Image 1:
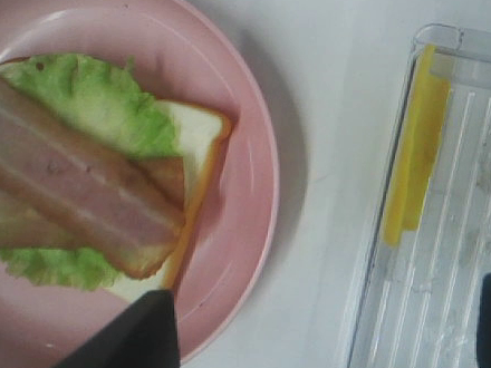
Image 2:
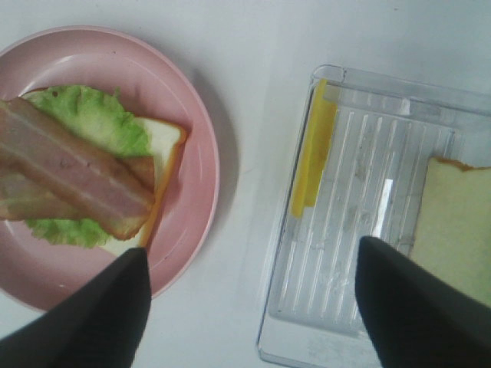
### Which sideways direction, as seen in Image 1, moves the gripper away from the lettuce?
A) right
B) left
A)

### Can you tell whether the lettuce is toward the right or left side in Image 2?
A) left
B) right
A)

